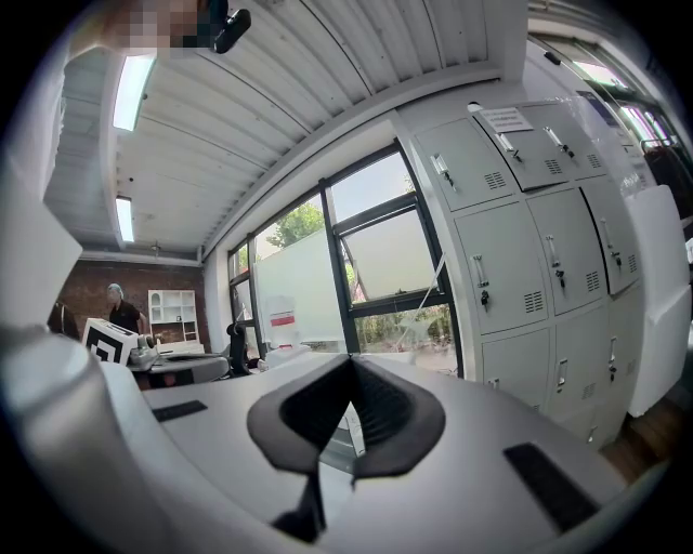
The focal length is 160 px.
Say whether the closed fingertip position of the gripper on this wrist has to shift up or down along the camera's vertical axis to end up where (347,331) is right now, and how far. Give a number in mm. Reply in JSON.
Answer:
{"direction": "down", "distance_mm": 494}

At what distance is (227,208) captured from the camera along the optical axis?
2.347 metres

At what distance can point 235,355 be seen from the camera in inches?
73.89

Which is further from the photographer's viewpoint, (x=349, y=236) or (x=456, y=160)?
(x=349, y=236)

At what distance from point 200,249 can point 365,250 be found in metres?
4.339

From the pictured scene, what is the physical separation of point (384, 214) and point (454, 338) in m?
1.202

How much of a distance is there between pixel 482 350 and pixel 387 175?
166.1 cm

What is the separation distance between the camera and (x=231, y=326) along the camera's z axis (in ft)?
6.850

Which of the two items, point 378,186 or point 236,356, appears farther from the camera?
point 236,356

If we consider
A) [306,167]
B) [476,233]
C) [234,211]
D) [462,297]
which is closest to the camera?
[476,233]

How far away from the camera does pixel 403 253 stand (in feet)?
4.761

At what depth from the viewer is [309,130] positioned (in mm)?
1408

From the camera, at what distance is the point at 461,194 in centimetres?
49.8

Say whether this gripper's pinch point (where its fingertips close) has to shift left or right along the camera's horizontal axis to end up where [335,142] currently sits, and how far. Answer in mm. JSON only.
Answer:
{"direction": "left", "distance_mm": 137}

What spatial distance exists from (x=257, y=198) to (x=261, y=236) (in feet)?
2.458

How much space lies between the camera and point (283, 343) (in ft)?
4.175

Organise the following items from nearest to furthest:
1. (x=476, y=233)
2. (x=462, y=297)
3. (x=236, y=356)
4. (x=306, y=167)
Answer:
(x=476, y=233) → (x=462, y=297) → (x=306, y=167) → (x=236, y=356)

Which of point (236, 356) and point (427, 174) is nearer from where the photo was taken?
point (427, 174)

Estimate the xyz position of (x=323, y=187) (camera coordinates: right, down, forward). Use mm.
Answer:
(-310, -1047, 1801)

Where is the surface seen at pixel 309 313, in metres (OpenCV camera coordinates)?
(-0.483, 0.456, 1.916)

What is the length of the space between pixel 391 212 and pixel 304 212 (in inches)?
47.10

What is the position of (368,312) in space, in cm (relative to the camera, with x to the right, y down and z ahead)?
(17.6, 33.2, 145.1)

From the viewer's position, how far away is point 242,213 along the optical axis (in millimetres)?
2258

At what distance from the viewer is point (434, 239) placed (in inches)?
45.94

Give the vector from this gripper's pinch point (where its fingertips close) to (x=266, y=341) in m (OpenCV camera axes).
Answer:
(-1.326, 1.016, 2.280)

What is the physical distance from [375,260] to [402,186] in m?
0.765

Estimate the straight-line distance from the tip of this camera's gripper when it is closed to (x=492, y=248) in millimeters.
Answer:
615
